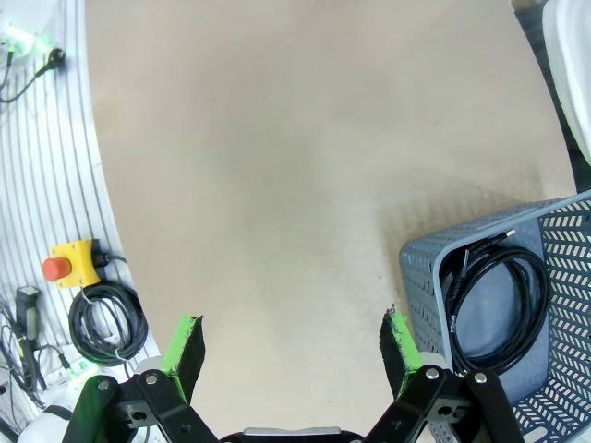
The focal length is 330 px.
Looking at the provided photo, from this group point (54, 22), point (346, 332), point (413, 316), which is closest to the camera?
point (413, 316)

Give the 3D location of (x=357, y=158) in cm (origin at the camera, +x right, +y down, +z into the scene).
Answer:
(6.7, -7.6, 35.2)

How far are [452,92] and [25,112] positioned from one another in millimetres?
763

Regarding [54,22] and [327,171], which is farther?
[54,22]

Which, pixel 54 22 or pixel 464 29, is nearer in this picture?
pixel 464 29

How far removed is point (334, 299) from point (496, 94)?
1.066 ft

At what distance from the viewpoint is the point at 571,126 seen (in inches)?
12.97

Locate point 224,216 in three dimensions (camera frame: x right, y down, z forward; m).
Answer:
(-0.077, -0.013, 0.358)

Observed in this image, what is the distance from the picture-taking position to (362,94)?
0.348 m

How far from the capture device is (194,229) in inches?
14.13

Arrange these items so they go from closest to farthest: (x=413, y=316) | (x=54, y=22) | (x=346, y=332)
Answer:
(x=413, y=316) < (x=346, y=332) < (x=54, y=22)

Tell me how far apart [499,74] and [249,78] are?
316 millimetres

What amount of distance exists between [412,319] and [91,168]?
0.550 m

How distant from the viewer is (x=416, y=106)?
0.348m

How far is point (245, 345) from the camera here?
0.366 m

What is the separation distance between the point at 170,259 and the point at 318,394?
237 mm

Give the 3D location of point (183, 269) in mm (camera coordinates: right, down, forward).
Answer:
(-127, 47, 362)

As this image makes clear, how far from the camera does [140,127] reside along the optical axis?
35.3cm

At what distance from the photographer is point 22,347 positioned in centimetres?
47.0

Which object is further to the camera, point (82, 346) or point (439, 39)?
point (82, 346)

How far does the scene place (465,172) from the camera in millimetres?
351

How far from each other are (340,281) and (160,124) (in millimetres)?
273

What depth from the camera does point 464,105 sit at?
0.347m
